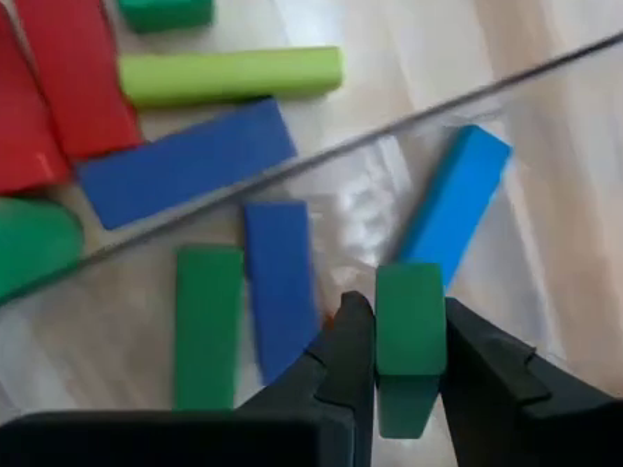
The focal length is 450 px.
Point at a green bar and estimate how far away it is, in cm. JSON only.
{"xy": [175, 80], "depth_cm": 15.0}
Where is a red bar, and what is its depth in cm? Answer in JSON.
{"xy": [59, 9], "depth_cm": 14.4}
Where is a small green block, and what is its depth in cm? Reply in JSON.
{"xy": [162, 6], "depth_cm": 14.4}
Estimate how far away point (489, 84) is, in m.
0.212
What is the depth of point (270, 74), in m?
0.159
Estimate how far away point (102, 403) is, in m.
0.180
